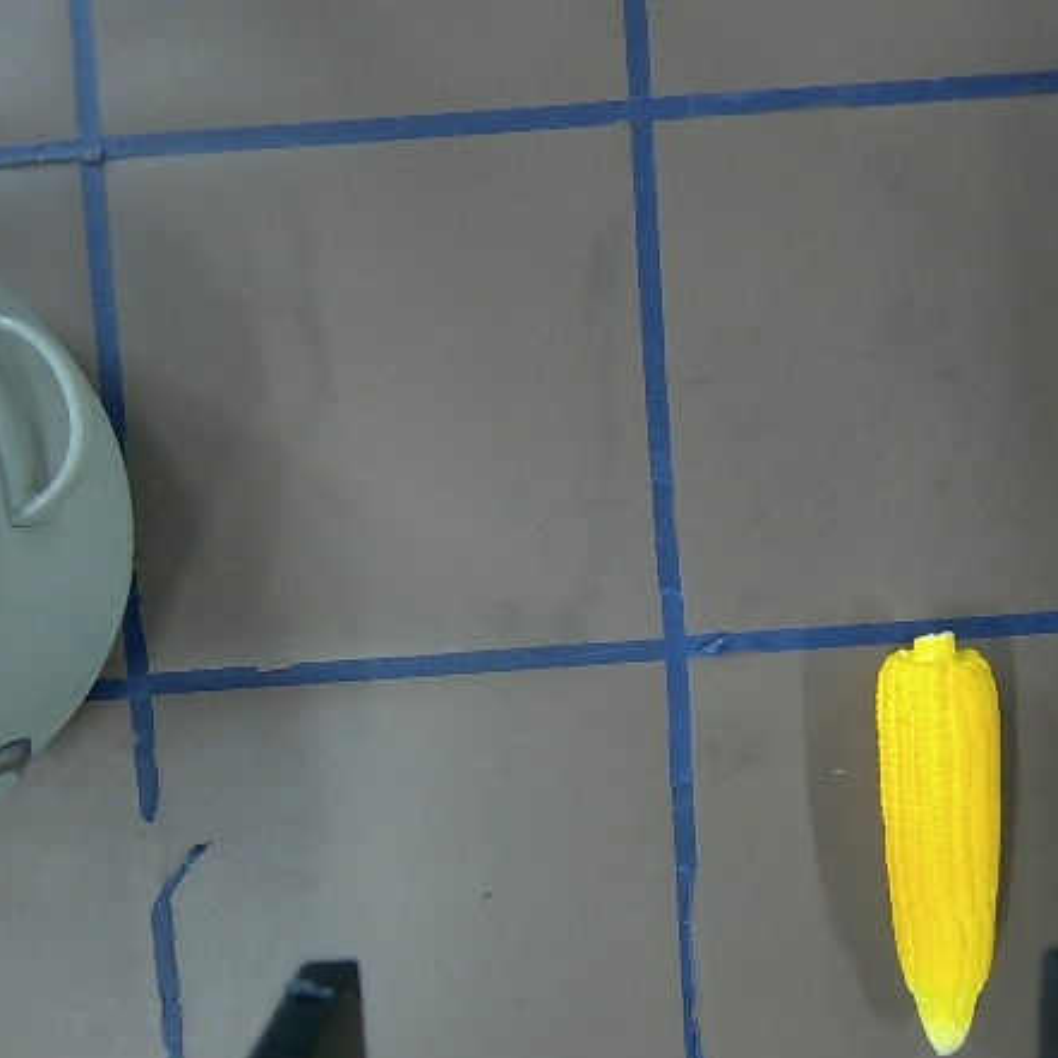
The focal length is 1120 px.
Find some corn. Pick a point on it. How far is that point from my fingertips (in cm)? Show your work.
Where the fingertips would meet: at (695, 980), depth ≈ 16.0 cm
Corn: at (939, 725), depth ≈ 46.2 cm
Ahead = object depth - fingertip depth = 46.2 - 16.0 = 30.2 cm
Right of the fingertips ≈ 12.4 cm
Down from the fingertips ≈ 0.3 cm
Straight-line distance = sqrt(ahead^2 + right^2 + down^2) = sqrt(30.2^2 + 12.4^2 + 0.3^2) = 32.6 cm
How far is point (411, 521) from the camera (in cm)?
49.9
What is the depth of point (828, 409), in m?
0.494
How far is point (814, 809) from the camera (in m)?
0.509
